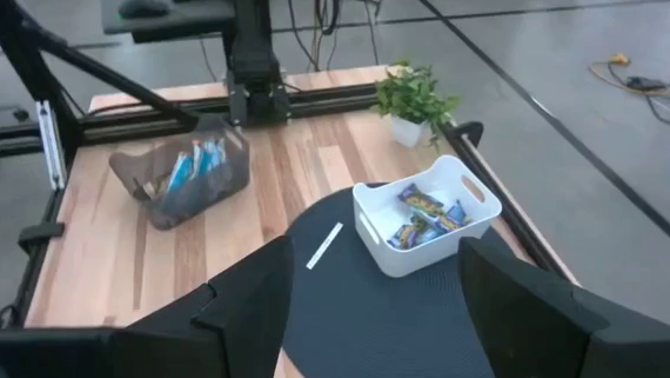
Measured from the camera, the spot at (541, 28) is 126.6 in away.
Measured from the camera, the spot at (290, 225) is 24.7 in away.
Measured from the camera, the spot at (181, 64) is 102.2 in away.
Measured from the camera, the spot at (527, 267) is 3.3 in away.
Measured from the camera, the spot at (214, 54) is 105.6 in away.
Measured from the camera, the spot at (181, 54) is 105.6 in away.
